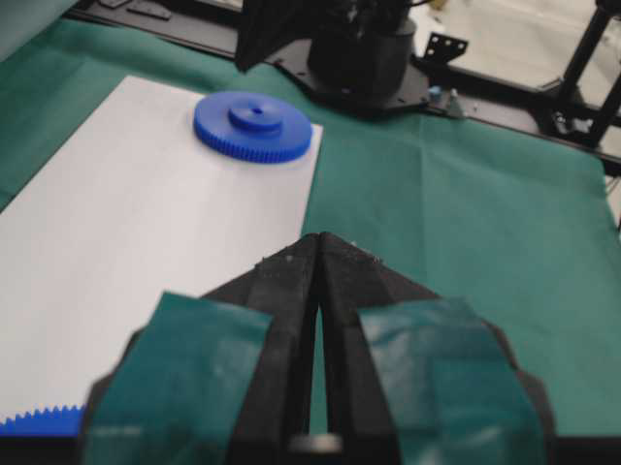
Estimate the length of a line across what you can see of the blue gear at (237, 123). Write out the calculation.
Real size ~ 11.5 cm
Edges: (194, 114), (310, 139)
Apparent size = sqrt((310 - 194)**2 + (139 - 114)**2) = 119 px
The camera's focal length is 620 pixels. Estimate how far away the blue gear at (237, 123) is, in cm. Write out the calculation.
Depth = focal length * real size / apparent size = 620 * 11.5 / 119 = 59.9 cm
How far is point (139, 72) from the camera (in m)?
0.678
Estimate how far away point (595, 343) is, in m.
0.495
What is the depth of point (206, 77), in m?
0.691
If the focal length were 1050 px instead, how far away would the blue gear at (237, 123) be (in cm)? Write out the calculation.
Depth = focal length * real size / apparent size = 1050 * 11.5 / 119 = 101.5 cm
